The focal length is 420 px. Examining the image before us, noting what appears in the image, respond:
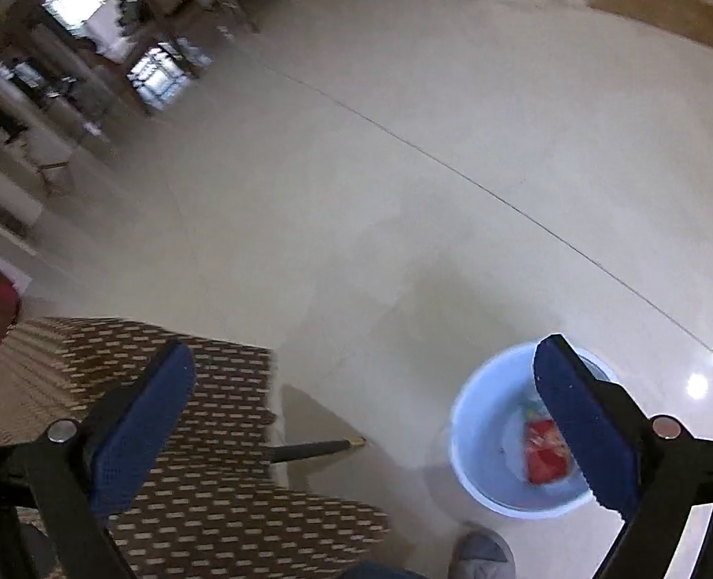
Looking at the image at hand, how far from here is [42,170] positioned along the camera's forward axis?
11.543 ft

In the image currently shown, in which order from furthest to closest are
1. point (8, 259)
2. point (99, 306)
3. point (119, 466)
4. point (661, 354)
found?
point (8, 259) > point (99, 306) > point (661, 354) > point (119, 466)

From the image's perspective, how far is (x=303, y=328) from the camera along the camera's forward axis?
119.4 cm

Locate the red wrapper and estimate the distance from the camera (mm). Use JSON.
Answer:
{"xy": [544, 449], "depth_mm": 673}

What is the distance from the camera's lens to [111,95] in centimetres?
387.1

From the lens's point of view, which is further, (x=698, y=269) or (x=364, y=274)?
(x=364, y=274)

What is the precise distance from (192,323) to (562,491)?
50.38 inches

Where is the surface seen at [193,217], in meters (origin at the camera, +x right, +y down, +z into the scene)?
(-0.723, -0.305, 1.762)

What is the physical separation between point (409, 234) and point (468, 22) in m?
1.019

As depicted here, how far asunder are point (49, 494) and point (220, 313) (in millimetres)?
1402

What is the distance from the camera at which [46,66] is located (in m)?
3.310

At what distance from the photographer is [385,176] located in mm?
1283

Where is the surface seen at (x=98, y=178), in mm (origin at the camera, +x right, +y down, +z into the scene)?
(-2070, -813, 2846)

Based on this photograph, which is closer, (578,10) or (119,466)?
(119,466)

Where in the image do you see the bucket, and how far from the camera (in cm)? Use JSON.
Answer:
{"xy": [466, 416], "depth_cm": 63.1}

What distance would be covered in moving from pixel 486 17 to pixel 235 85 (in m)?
1.507

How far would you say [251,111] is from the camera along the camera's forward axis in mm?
1956

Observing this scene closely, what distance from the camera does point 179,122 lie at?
2437 millimetres

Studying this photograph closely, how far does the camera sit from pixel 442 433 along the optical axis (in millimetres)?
877
